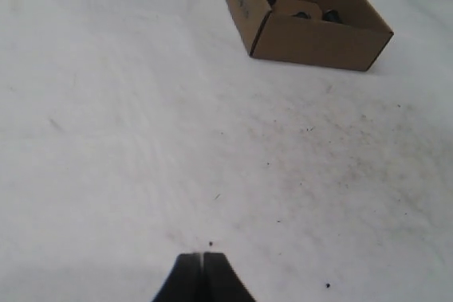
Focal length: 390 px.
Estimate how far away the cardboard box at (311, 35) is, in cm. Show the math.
Physical size: about 16.0 cm
Edges: (240, 35), (392, 35)
Apparent size = 392 - 240 = 152 px
Distance from the camera = focal length * physical size / apparent size = 390 * 16.0 / 152 = 41.1 cm
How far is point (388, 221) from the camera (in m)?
0.304
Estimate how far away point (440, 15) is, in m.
0.628
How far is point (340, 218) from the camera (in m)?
0.293
